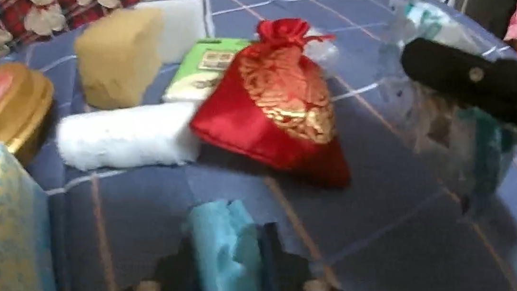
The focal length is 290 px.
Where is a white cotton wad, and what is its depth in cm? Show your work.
Position in the image: (145, 134)
Edge pixels: (125, 108), (131, 167)
Span in pixels = √((131 − 125)² + (167 − 108)²) = 59 px
True span ≈ 3.2 cm
Distance from the camera = focal length × true span ÷ span in pixels = 290 × 3.2 ÷ 59 = 15.7 cm
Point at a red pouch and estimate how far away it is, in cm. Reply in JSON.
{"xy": [269, 110], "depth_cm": 12.1}
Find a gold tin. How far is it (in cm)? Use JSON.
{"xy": [5, 106], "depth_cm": 13.7}
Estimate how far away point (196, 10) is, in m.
0.201
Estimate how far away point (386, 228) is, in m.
0.127
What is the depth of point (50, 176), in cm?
16.2
